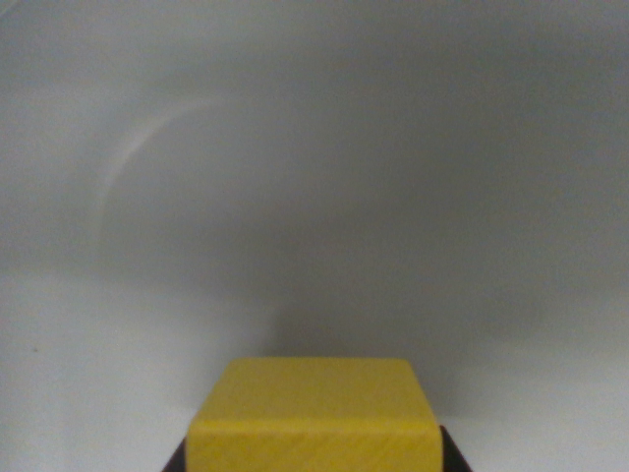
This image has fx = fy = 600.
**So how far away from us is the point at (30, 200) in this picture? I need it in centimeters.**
15.4 centimeters

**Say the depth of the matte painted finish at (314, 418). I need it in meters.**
0.112 meters

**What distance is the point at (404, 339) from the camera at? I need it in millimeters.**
152 millimeters

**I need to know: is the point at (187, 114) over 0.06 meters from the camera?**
Yes

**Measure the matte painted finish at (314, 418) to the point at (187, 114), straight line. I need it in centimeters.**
8.1 centimeters

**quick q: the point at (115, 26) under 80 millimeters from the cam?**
No

